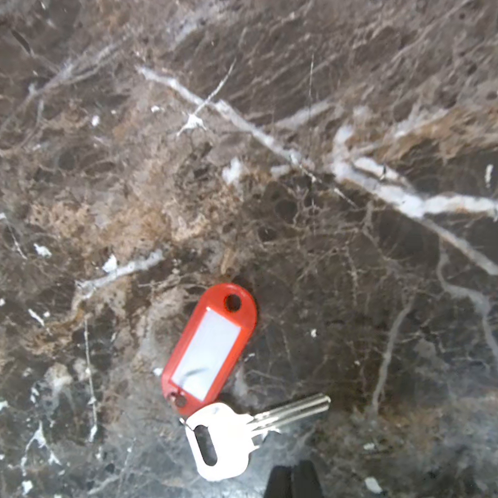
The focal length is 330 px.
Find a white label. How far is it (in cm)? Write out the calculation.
Position in the image: (217, 332)
Edge pixels: (186, 392), (225, 318)
Size in the image = √((225 - 186)² + (392 - 318)²) = 84 px
Actual size ≈ 3.0 cm
Distance = focal length × actual size / size in the image = 330 × 3.0 / 84 = 11.8 cm
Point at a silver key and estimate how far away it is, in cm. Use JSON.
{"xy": [233, 429], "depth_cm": 11.8}
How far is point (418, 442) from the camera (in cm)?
10.5
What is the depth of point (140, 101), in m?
0.14
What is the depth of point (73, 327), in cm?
13.8
